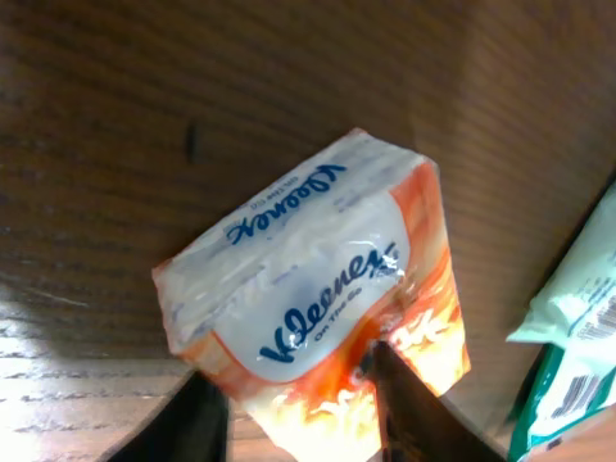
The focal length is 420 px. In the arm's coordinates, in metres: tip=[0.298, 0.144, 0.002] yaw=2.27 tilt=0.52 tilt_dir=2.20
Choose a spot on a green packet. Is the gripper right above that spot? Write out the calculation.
Green packet: at (581, 384)
Spot straight below the gripper: (293, 382)
Offset right in the image: about 0.171 m
Offset up in the image: about -0.092 m
Image right, in the arm's axes = (cos(yaw), sin(yaw)) = (cos(2.27), sin(2.27)) = (-0.644, 0.765)
Image up, in the arm's axes = (-sin(yaw), cos(yaw)) = (-0.765, -0.644)
Move = offset right * image right + offset up * image up = 0.171 * (-0.644, 0.765) + (-0.092) * (-0.765, -0.644) = (-0.040, 0.190) m
New position = tip + move = (0.298, 0.144) + (-0.040, 0.190) = (0.258, 0.334) m
Distance to move = sqrt((-0.040)^2 + 0.190^2) = 0.194 m
Lined up (within 0.02 m)? 0.194 >= 0.02, so no
